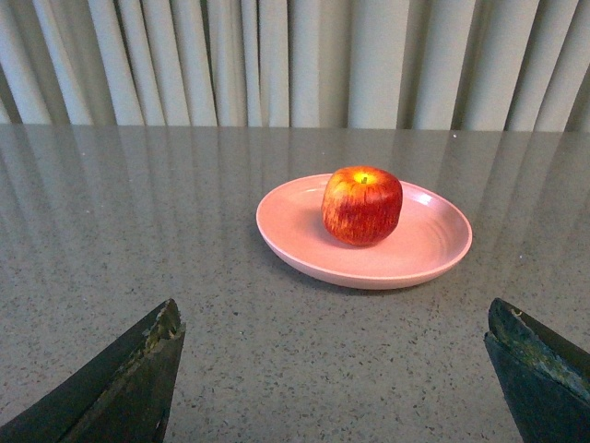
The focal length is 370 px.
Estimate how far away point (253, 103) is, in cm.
69.4
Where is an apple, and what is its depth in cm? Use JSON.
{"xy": [363, 196], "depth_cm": 30.0}
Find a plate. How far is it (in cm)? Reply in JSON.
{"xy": [429, 242], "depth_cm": 34.2}
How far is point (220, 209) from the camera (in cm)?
41.0
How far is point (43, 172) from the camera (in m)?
0.502
